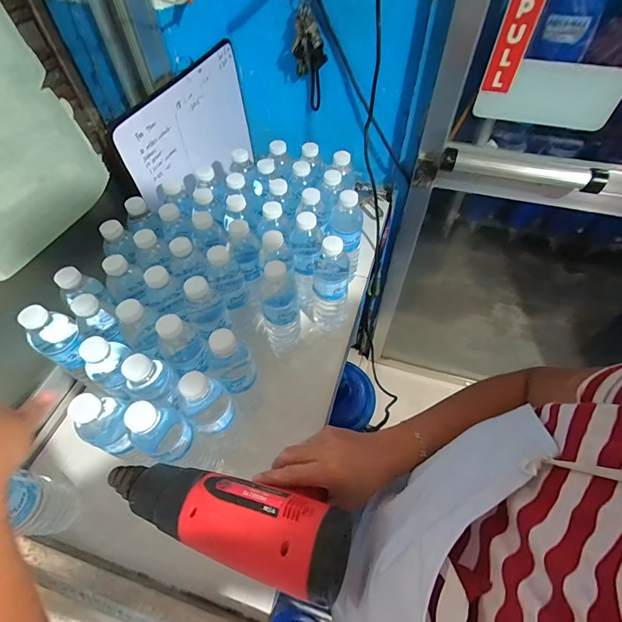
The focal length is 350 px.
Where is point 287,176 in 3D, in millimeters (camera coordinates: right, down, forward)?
(-47, -275, 708)

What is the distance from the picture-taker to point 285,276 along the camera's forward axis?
504mm

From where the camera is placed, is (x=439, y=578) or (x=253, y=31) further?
(x=253, y=31)

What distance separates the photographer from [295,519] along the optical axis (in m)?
0.29

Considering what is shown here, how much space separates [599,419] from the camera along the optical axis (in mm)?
249

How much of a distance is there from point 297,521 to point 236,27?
2.915 feet

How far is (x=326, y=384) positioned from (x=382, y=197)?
20.97 inches

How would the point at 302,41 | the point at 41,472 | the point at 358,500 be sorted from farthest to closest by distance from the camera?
the point at 302,41 > the point at 41,472 > the point at 358,500

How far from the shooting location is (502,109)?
67.5 centimetres

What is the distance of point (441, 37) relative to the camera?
637 mm

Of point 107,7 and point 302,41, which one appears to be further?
point 302,41

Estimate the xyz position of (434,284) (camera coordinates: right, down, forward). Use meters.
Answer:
(0.654, -0.141, 1.842)

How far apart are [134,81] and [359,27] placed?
1.379ft

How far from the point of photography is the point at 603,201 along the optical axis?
718 mm

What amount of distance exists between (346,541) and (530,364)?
5.541 ft

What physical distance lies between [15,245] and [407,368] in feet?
4.52

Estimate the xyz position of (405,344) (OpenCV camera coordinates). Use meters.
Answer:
(0.455, 0.162, 1.673)

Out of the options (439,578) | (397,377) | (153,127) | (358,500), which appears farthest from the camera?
(397,377)

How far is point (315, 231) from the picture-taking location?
564mm

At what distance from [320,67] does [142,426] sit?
75.2 cm

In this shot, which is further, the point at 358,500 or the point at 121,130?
the point at 121,130

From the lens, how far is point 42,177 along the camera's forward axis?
1.559 ft

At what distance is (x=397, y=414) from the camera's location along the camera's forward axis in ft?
5.00
